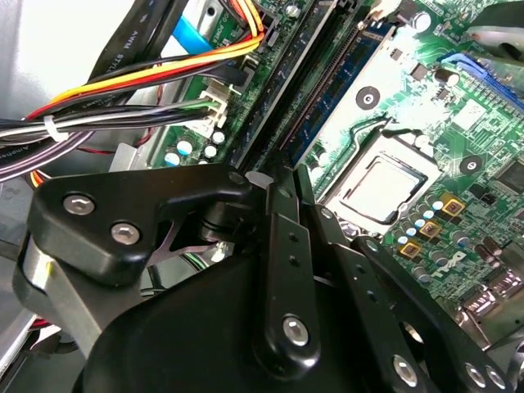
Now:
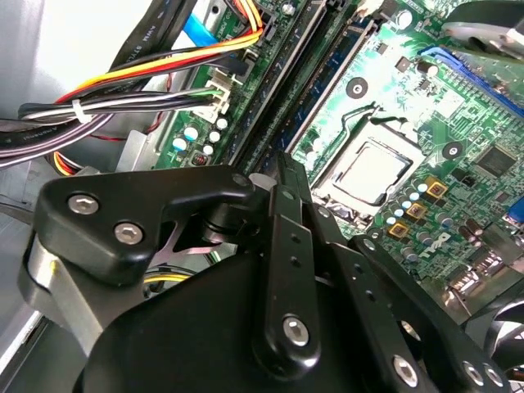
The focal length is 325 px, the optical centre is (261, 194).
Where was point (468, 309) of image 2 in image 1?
[484, 332]
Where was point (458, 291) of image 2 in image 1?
[472, 312]
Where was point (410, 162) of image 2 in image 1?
[425, 178]
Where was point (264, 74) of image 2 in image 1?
[265, 83]
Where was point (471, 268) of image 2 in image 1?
[486, 288]
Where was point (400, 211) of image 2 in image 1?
[413, 230]
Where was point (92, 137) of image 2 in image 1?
[78, 151]
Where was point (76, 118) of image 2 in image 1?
[50, 136]
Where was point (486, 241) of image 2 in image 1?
[504, 260]
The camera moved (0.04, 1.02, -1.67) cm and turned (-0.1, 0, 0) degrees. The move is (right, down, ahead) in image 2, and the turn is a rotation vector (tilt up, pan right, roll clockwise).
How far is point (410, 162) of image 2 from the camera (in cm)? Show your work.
In image 1: (425, 178)
Lens distortion: small
Corrected for the turn = (425, 178) rotated by (0.1, 0, 0) degrees = (425, 177)
Parallax in x = 425 - 410 = 15 px
Pixels from centre = 425 - 261 = 164 px
Depth = (focal length × move right - pixels from centre × move ahead) / parallax = (325 × 0.04 - 164 × (-1.67)) / 15 = (13 - (-273.88)) / 15 = 286.88 / 15 = 19.1 cm
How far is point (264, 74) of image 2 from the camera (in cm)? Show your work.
In image 1: (265, 83)
Lens distortion: small
Corrected for the turn = (265, 83) rotated by (0.1, 0, 0) degrees = (265, 82)
Parallax in y = 82 - 74 = 8 px, too small to triangulate
Depth by eye ≈ 17.1 cm
